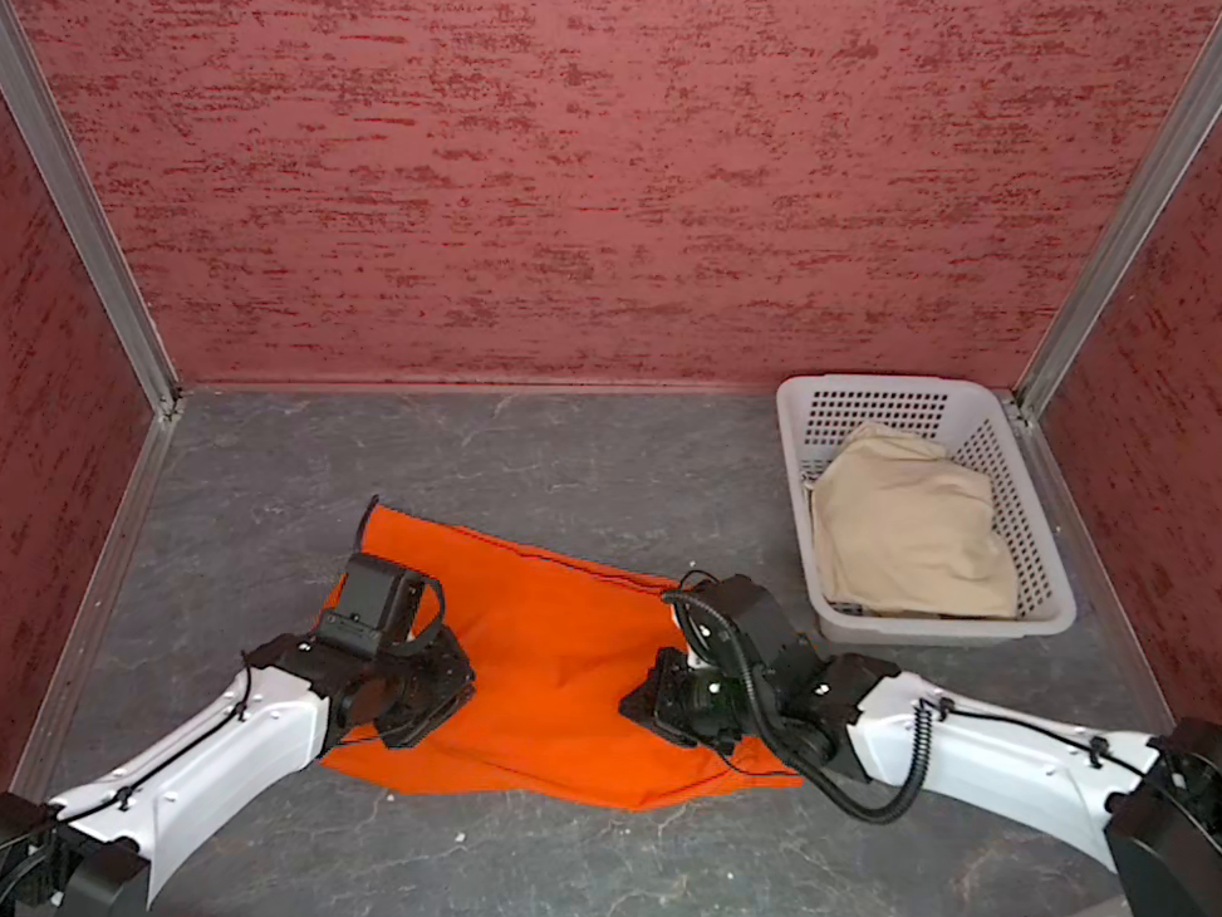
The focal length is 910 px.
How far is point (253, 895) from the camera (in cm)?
82.4
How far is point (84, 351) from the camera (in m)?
1.082
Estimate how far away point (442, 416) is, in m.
1.211
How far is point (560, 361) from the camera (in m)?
1.238
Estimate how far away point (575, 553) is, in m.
1.069
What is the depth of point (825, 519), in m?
1.038
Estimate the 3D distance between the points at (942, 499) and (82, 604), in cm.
101.3
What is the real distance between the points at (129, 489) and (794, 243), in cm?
89.9
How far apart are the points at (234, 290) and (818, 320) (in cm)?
74.9
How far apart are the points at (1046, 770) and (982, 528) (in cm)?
56.6
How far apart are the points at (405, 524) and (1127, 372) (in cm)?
88.0
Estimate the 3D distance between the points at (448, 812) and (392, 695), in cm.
22.1
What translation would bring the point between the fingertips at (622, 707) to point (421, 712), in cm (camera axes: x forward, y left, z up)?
-8.6, 17.8, 1.7
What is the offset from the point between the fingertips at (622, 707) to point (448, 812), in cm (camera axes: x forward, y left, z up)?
2.3, 16.7, -10.7
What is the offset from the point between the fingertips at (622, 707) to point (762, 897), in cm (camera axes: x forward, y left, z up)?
-3.1, -12.7, -16.6
